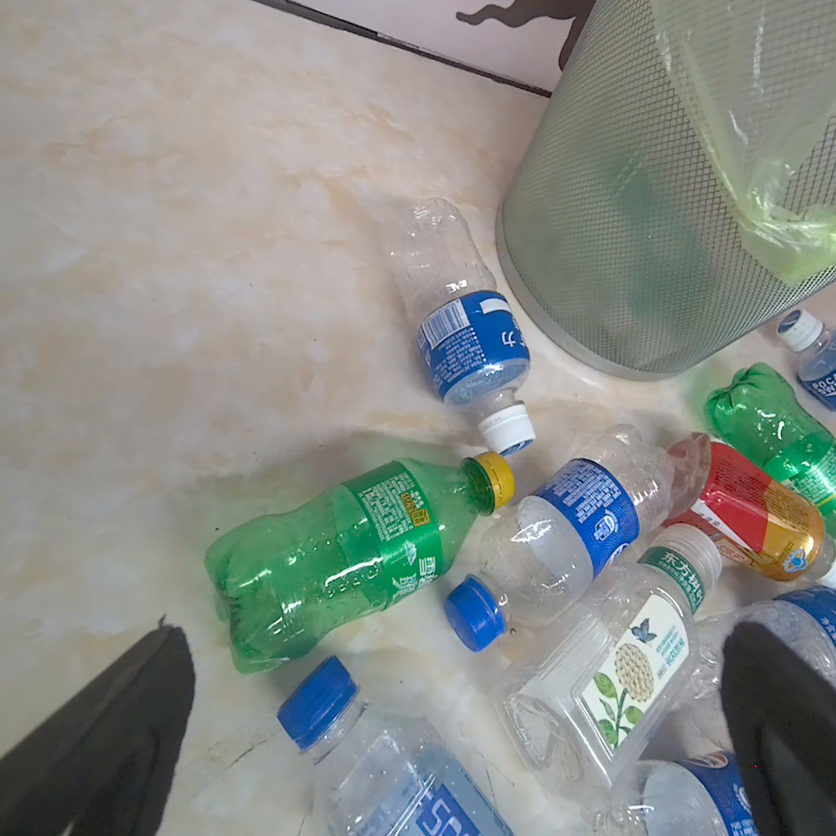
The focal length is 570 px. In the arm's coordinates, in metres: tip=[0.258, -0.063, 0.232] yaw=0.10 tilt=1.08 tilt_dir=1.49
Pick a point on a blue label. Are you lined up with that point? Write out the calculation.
Blue label: pixel (586, 491)
Spot straight below the gripper: (310, 710)
Gap right in the image ≈ 0.138 m
Gap up in the image ≈ 0.098 m
Image right, in the arm's axes = (cos(yaw), sin(yaw)) = (cos(0.10), sin(0.10)) = (0.995, 0.100)
Image up, in the arm's axes = (-sin(yaw), cos(yaw)) = (-0.100, 0.995)
Move = gap right × image right + gap up × image up = 0.138 × (0.995, 0.100) + 0.098 × (-0.100, 0.995) = (0.128, 0.111) m
New position = tip + move = (0.258, -0.063) + (0.128, 0.111) = (0.386, 0.048) m
Length of the move = √(0.128² + 0.111²) = 0.169 m
Lined up (within 0.02 m)? 0.169 ≥ 0.02, so no
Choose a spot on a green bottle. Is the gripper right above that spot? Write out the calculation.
Green bottle: pixel (310, 568)
Spot straight below the gripper: (310, 710)
Gap right in the image ≈ -0.009 m
Gap up in the image ≈ 0.050 m
Image right, in the arm's axes = (cos(yaw), sin(yaw)) = (cos(0.10), sin(0.10)) = (0.995, 0.100)
Image up, in the arm's axes = (-sin(yaw), cos(yaw)) = (-0.100, 0.995)
Move = gap right × image right + gap up × image up = -0.009 × (0.995, 0.100) + 0.050 × (-0.100, 0.995) = (-0.014, 0.049) m
New position = tip + move = (0.258, -0.063) + (-0.014, 0.049) = (0.244, -0.014) m
Length of the move = √((-0.014)² + 0.049²) = 0.051 m
Lined up (within 0.02 m)? 0.051 ≥ 0.02, so no
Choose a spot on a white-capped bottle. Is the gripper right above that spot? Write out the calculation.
White-capped bottle: pixel (468, 333)
Spot straight below the gripper: (310, 710)
Gap right in the image ≈ 0.067 m
Gap up in the image ≈ 0.179 m
Image right, in the arm's axes = (cos(yaw), sin(yaw)) = (cos(0.10), sin(0.10)) = (0.995, 0.100)
Image up, in the arm's axes = (-sin(yaw), cos(yaw)) = (-0.100, 0.995)
Move = gap right × image right + gap up × image up = 0.067 × (0.995, 0.100) + 0.179 × (-0.100, 0.995) = (0.049, 0.185) m
New position = tip + move = (0.258, -0.063) + (0.049, 0.185) = (0.307, 0.122) m
Length of the move = √(0.049² + 0.185²) = 0.191 m
Lined up (within 0.02 m)? 0.191 ≥ 0.02, so no
